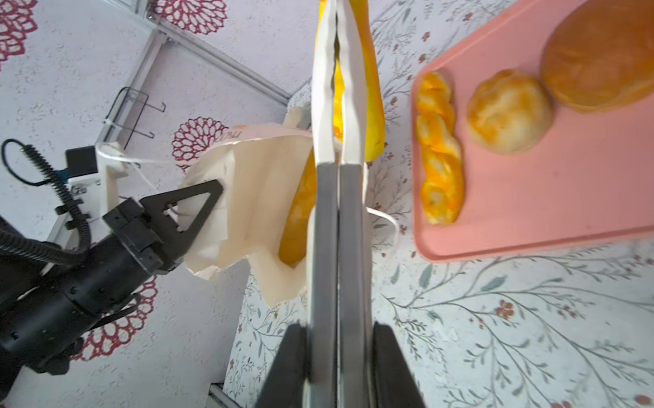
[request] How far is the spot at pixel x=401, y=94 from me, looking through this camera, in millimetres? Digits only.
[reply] 470
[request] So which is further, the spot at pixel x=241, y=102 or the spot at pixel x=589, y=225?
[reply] spot at pixel x=241, y=102
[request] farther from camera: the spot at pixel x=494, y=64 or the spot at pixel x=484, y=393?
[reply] spot at pixel x=494, y=64
